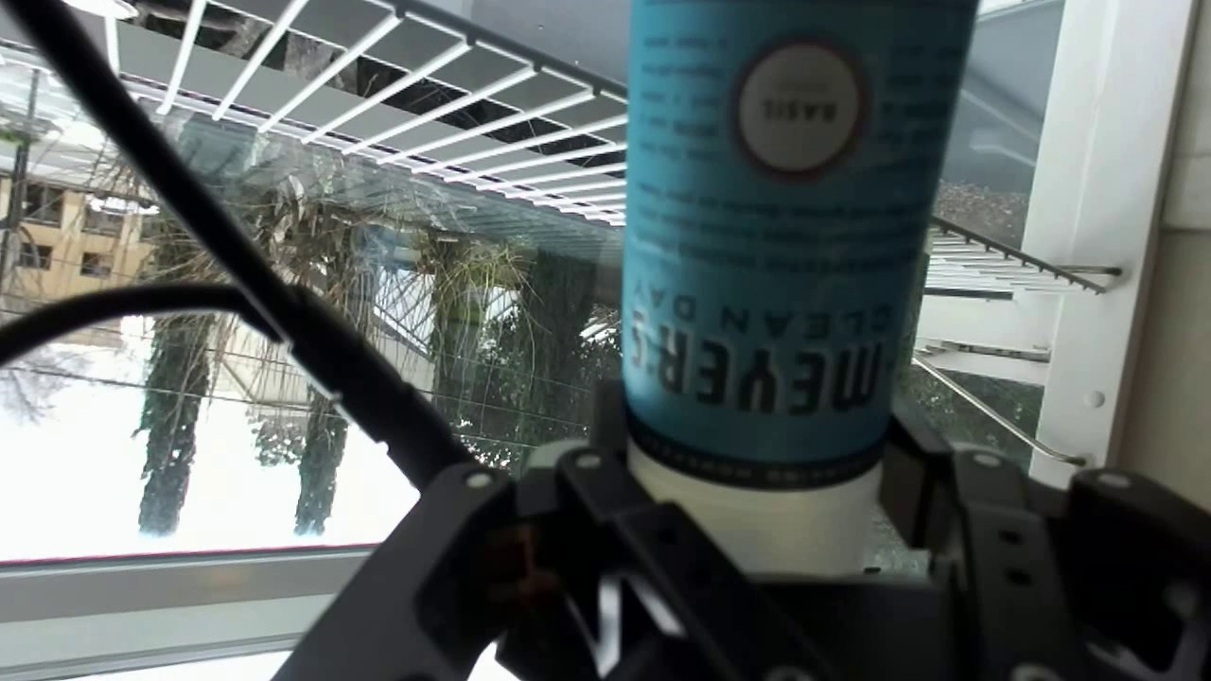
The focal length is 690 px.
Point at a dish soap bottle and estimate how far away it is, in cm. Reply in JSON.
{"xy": [776, 283], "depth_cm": 11.2}
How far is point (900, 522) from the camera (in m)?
0.139
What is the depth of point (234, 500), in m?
0.511
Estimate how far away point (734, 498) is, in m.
0.126
